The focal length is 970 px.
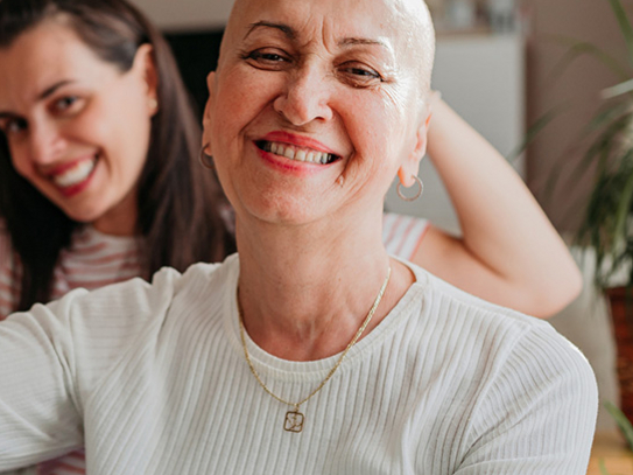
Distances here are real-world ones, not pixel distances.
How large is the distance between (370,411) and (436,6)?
10.2 feet

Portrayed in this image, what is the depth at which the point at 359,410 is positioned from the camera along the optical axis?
79 centimetres

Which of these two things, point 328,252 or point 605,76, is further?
point 605,76

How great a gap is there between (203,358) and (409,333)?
0.62ft

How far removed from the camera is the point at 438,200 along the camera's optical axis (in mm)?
3431

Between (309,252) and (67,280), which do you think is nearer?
(309,252)

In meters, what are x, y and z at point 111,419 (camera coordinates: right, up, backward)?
(-0.18, -0.16, -0.84)

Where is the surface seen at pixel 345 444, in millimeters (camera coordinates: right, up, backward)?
(22, -165, -783)

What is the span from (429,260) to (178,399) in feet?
1.39

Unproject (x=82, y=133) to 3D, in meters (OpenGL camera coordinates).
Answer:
(-0.30, 0.13, -1.22)

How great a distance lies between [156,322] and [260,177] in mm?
210

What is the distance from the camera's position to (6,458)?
881 mm

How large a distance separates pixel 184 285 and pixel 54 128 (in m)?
0.39

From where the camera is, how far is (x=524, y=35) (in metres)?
3.89

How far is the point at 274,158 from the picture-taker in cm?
76

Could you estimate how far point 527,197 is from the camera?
115 centimetres

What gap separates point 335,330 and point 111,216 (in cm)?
57

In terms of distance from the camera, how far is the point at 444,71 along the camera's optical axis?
3688 mm

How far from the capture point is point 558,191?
3658mm

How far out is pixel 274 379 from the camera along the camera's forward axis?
82cm

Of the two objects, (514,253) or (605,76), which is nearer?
(514,253)

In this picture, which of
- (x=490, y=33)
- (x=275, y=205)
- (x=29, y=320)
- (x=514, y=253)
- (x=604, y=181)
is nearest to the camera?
(x=275, y=205)

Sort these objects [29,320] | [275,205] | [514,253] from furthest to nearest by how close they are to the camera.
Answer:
[514,253] > [29,320] > [275,205]
